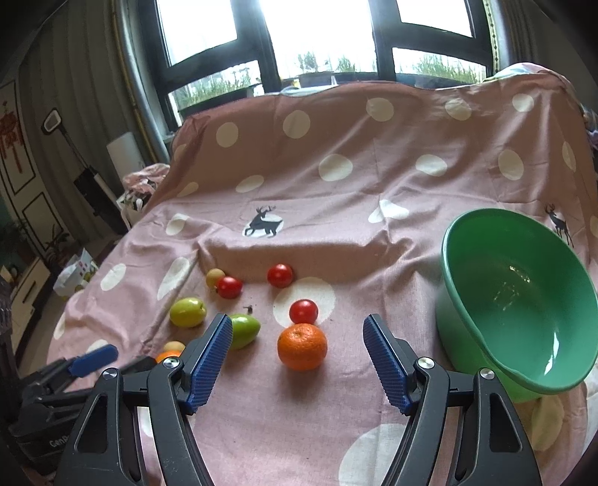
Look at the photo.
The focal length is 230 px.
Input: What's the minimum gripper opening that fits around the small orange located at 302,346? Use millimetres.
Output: ~41 millimetres
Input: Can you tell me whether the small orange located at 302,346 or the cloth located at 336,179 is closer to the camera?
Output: The small orange
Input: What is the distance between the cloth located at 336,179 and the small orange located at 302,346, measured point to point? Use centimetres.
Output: ~33.3 centimetres
